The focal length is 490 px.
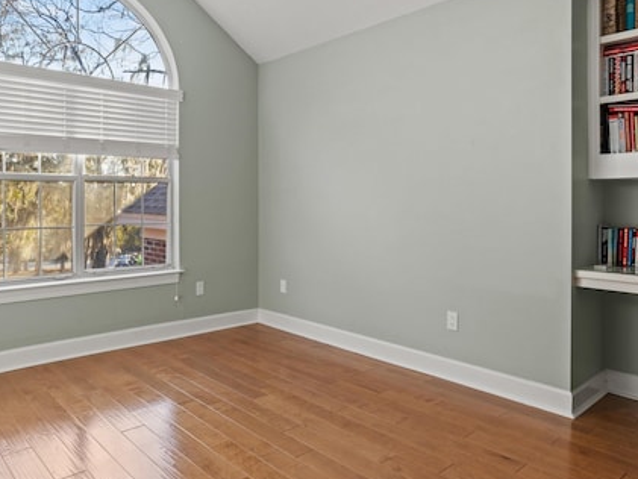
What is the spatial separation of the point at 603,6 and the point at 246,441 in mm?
3157

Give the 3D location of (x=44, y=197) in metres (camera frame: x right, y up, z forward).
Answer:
(-2.04, 0.31, 3.44)

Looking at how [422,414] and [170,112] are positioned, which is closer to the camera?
[422,414]

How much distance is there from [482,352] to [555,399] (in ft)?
1.52

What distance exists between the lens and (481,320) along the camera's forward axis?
11.0 ft

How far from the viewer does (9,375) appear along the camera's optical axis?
3.18 metres

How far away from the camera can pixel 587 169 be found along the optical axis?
3.07m

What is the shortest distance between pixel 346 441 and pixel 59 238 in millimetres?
2535

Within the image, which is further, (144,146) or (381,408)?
(144,146)

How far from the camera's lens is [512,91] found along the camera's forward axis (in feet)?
10.2

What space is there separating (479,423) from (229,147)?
3033mm

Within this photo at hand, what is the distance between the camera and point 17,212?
10.8 feet

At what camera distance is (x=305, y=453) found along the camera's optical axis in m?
2.43

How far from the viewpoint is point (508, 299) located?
3225 mm

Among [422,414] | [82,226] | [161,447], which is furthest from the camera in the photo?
[82,226]

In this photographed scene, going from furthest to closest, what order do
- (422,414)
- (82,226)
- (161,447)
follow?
1. (82,226)
2. (422,414)
3. (161,447)

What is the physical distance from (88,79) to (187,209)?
135cm

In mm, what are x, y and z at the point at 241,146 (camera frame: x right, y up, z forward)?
(-754, 901, 4657)

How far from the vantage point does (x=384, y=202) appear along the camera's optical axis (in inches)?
150

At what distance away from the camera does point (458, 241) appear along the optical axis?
3.43 m

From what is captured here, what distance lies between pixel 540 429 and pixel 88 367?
9.30 feet

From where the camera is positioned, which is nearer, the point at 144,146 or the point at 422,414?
the point at 422,414

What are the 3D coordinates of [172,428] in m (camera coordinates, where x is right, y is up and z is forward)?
(-0.79, -1.00, 2.60)
